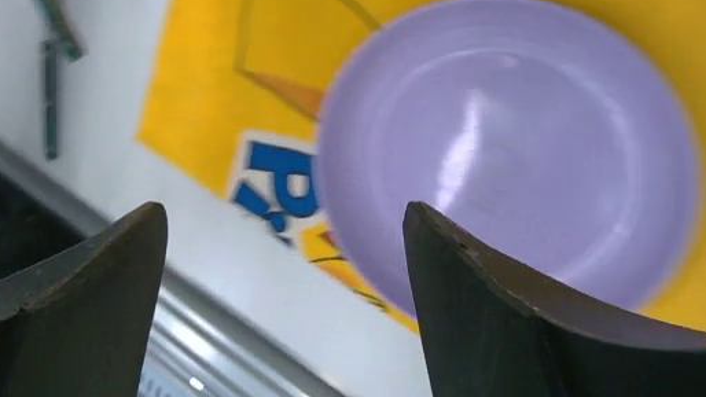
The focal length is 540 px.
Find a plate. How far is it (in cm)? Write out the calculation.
Pixel: (504, 147)
Edge pixels: (316, 159), (697, 147)
Apparent size = sqrt((697 - 316)**2 + (159 - 147)**2) = 381 px
Actual size ~ 19.7 cm
Depth = focal length * actual size / apparent size = 540 * 19.7 / 381 = 27.9 cm
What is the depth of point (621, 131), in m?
0.268
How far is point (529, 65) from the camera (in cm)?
28.6
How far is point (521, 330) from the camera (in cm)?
7.5
